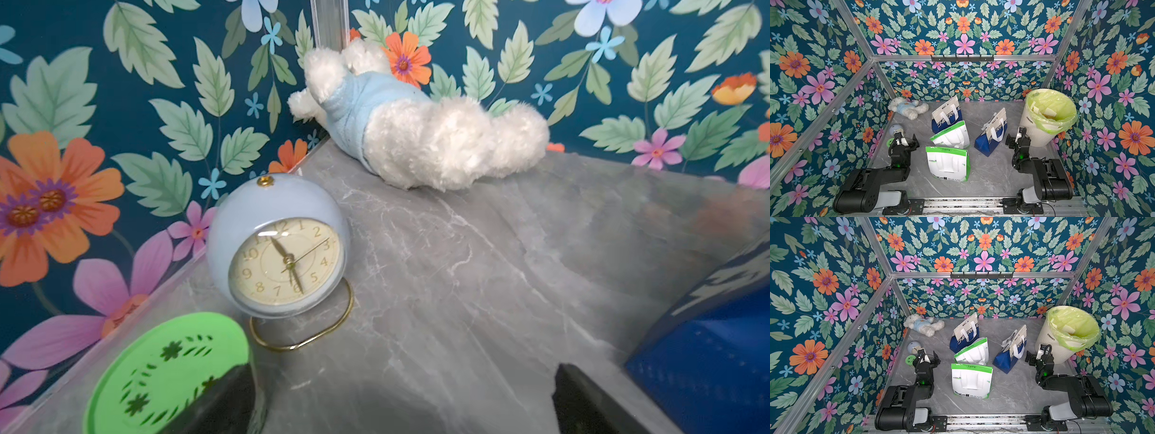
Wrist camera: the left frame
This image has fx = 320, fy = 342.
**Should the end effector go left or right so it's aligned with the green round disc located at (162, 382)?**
Left for the green round disc located at (162, 382).

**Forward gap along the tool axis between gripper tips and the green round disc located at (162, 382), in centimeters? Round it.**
I'd say 4 centimeters.

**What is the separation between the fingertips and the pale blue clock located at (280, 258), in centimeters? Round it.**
14 centimeters, roughly.

